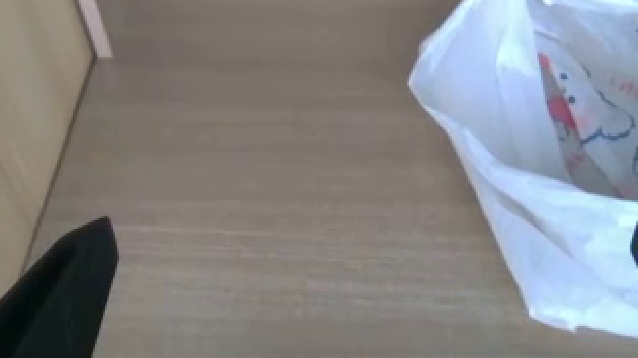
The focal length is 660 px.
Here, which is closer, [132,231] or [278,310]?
[278,310]

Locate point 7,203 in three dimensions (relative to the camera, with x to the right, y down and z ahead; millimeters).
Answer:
(-221, 18, 477)

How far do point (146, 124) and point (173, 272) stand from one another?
0.520ft

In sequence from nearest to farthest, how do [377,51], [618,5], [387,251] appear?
[387,251] → [618,5] → [377,51]

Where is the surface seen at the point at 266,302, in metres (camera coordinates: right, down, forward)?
(-0.038, 0.090, 0.480)

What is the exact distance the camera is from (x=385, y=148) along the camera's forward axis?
1.911 feet

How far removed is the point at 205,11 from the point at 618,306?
1.567ft

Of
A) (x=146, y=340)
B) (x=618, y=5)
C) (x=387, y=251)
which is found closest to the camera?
(x=146, y=340)

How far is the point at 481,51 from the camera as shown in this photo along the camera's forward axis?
0.571 metres

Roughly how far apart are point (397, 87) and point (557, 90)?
0.138 meters

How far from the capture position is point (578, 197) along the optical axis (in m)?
0.432

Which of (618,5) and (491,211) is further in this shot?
(618,5)

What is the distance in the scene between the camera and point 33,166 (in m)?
0.521

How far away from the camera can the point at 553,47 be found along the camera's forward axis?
618 mm

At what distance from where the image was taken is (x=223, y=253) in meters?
0.507

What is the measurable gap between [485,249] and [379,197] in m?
0.092

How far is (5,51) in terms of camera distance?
48.2cm

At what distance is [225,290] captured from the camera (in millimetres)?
486

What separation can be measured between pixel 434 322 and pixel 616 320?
0.118 meters

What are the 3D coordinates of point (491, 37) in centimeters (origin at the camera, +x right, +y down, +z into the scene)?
(13.9, -11.3, 57.4)

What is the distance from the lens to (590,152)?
576 mm

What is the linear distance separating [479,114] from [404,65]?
12.7 cm

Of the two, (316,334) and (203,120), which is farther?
(203,120)
